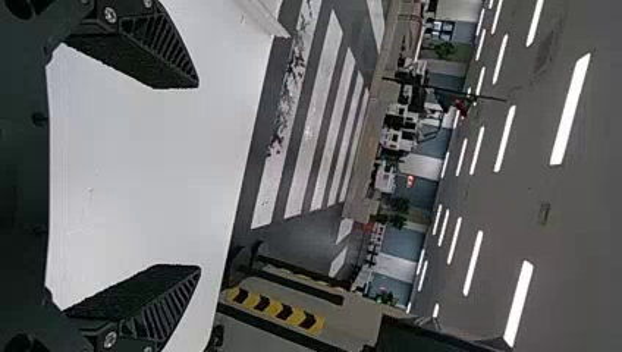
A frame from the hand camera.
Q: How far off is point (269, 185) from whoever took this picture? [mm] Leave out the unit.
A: 2814
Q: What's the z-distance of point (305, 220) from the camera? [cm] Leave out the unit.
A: 423.8
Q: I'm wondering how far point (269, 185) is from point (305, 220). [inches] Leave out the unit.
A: 60.7
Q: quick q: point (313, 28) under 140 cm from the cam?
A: No
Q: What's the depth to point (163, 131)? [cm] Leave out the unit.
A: 49.9
